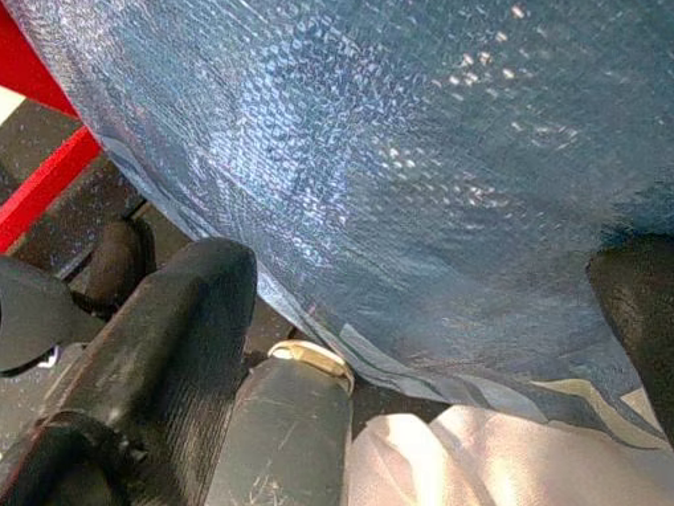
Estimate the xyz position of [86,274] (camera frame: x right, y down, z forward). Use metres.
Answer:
(-0.353, 0.031, 0.769)

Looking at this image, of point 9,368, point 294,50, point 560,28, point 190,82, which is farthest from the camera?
point 9,368

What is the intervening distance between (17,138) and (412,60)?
889 millimetres

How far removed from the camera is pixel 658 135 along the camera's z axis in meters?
0.073

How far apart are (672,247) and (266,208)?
0.337ft

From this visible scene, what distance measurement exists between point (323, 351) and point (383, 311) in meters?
0.181

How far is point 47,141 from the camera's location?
2.642ft

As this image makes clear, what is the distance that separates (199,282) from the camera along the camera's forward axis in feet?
0.241

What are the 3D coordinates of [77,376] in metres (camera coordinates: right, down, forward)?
(-0.029, 0.014, 0.061)

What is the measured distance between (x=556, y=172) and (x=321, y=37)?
0.044 metres

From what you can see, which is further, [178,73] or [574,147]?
[178,73]

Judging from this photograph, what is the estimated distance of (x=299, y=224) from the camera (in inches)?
5.84

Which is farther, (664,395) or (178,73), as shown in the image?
(178,73)

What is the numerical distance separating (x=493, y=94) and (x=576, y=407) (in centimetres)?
11.0

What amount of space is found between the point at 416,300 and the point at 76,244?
2.447 ft

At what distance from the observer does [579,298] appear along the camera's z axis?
109 mm

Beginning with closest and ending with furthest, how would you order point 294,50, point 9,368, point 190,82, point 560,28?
point 560,28 → point 294,50 → point 190,82 → point 9,368

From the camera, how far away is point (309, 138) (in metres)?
0.113

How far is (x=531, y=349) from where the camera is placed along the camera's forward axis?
0.136 m

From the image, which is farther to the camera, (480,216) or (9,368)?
(9,368)

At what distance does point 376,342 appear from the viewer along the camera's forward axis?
0.639 feet

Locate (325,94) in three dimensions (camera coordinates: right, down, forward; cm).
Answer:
(-0.2, -2.9, 9.9)

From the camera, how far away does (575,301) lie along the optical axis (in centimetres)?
10.9
